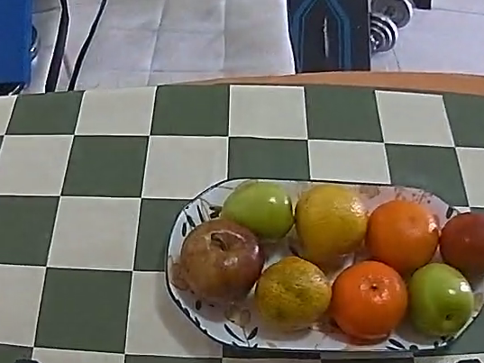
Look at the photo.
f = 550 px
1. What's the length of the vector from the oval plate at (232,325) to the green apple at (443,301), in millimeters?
Around 168 mm.
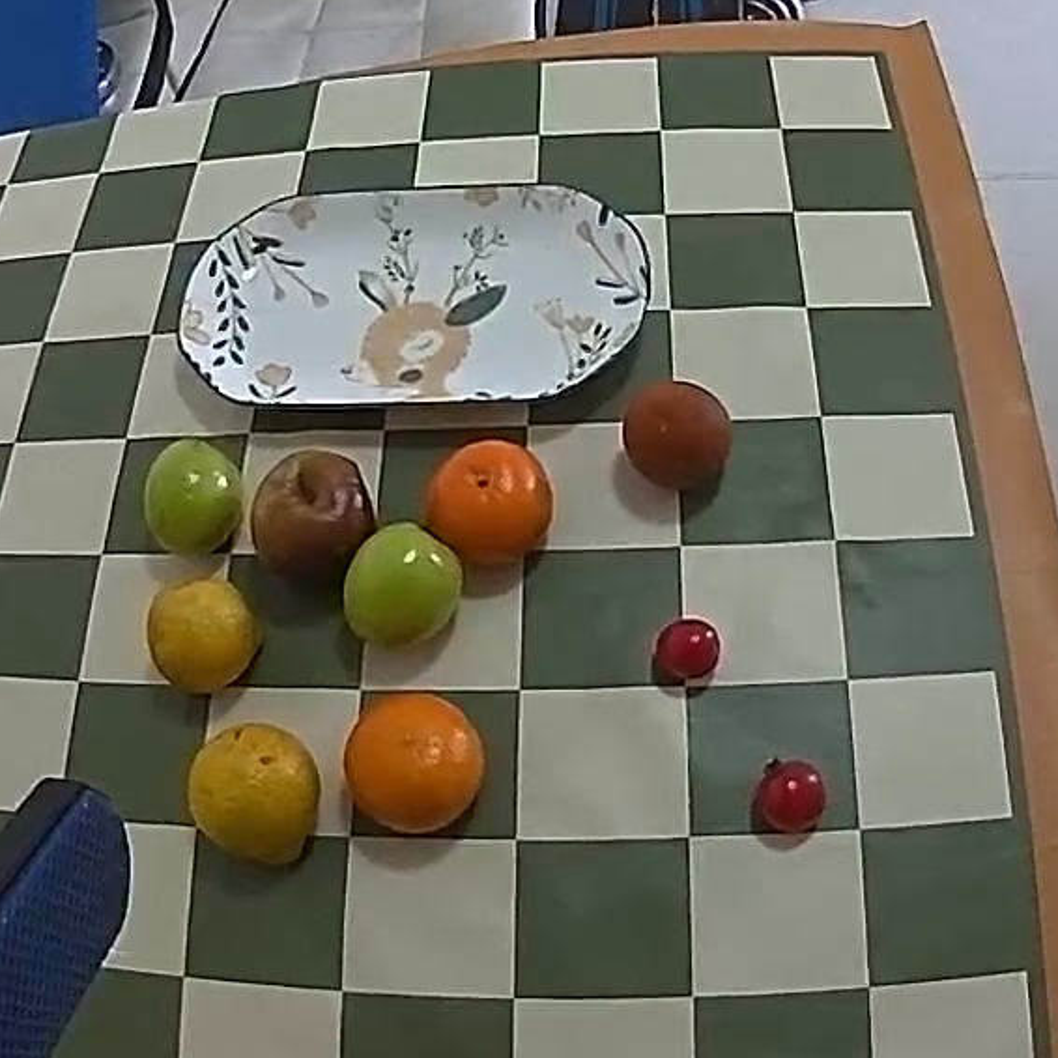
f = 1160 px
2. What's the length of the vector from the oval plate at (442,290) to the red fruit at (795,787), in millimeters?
Around 351 mm.
